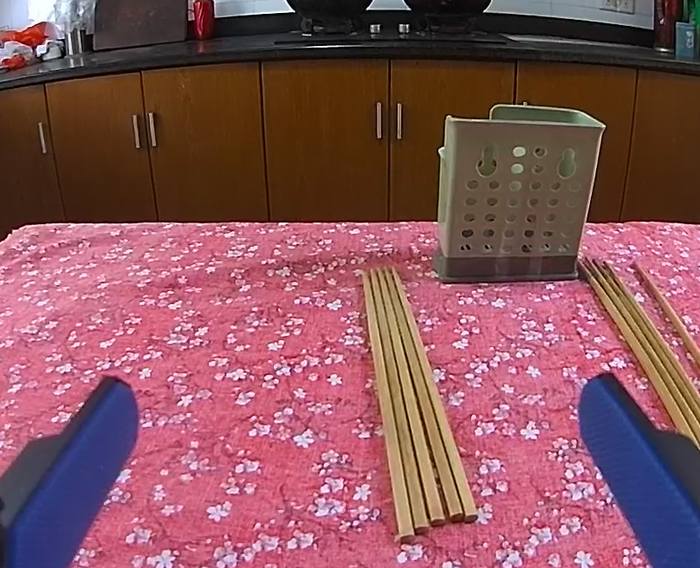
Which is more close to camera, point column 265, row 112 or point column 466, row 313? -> Point column 466, row 313.
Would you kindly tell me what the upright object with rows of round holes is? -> It appears to be a utensil holder.
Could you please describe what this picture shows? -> A gripper's two blue fingers reach over a table covered with a pinkish-red floral cloth, on which there are chopsticks and a perforated holder, with kitchen cabinets behind.
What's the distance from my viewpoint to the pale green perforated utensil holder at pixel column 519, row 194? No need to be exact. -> 0.42 m.
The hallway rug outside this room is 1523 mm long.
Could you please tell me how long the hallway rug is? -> The hallway rug is 1523 mm long.
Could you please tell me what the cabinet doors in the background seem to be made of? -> Brown wood
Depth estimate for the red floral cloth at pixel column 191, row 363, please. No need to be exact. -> 0.35 m.
